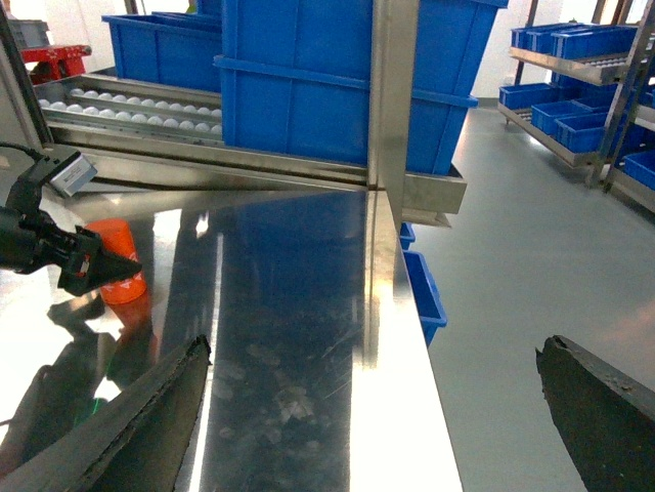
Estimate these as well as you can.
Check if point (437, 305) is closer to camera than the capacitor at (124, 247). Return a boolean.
False
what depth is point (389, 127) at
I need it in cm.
68.3 cm.
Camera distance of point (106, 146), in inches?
29.7 in.
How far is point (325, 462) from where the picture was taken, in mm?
293 mm.
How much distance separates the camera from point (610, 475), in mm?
76 mm.
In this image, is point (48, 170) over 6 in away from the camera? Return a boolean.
True
